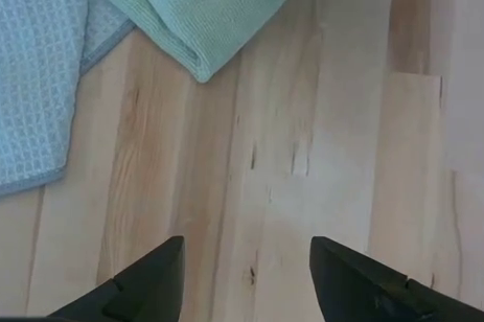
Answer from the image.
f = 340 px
What move in the plane at right angles to the fingers makes the tool tip face the green cloth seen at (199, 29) head-on (inches)? -> left 0.9 inches, up 3.0 inches
displacement to the towel seen at (1, 52), fingertip origin, gripper axes
Report lengths in inches. -> left 6.1 inches, up 2.5 inches, forward 5.9 inches
how far till the fingertips are even with the green cloth
Report lengths in inches. -> 6.2 inches
